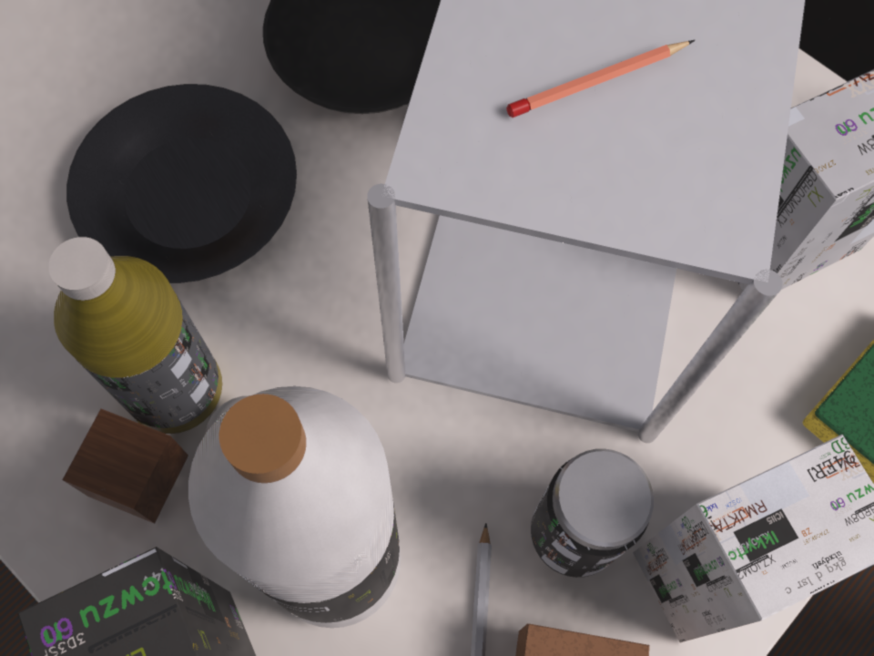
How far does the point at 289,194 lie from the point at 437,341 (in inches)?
6.18

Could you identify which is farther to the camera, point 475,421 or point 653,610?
point 475,421

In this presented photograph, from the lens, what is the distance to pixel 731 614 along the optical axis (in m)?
0.508

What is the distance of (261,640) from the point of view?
62.0 centimetres

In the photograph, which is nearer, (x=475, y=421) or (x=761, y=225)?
(x=761, y=225)

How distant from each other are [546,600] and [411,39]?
0.455m

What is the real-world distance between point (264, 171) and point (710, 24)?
37.0 centimetres

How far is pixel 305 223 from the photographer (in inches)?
28.82

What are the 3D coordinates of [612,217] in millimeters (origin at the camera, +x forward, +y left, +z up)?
(447, -81, 51)

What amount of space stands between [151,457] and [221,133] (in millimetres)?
274

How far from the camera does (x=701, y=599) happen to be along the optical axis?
1.789 feet

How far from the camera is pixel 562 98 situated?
1.546 feet

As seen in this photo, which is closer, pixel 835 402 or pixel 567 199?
pixel 567 199

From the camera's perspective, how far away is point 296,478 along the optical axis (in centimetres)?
36.8

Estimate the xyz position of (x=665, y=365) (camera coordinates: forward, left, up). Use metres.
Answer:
(0.693, -0.164, -0.027)

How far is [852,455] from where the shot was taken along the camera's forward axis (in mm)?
501

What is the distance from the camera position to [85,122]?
0.763 meters
